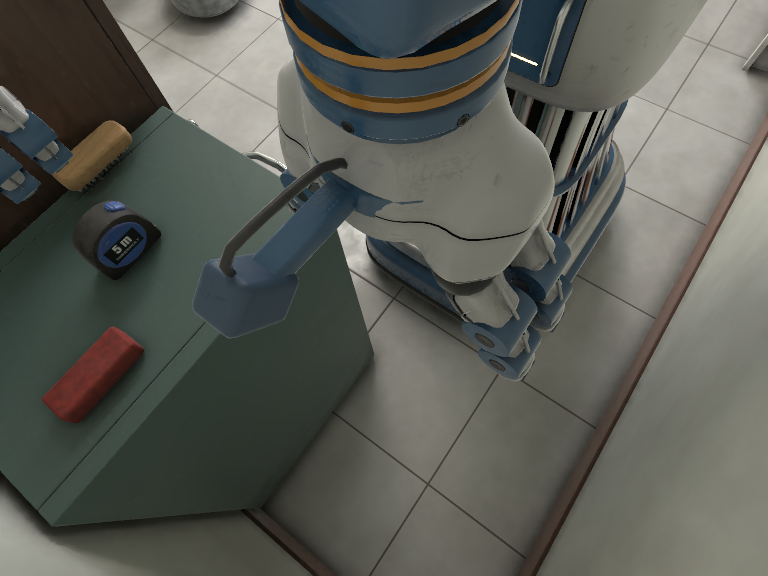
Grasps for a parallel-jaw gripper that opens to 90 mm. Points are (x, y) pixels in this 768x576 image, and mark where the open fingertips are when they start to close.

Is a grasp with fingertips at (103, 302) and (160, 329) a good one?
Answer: No

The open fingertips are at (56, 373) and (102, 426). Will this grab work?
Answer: Yes

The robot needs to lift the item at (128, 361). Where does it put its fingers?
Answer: [[81, 350], [127, 394]]

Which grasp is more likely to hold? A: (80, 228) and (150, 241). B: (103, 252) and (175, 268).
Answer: A

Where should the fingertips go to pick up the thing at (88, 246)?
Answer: [[94, 272], [135, 207]]

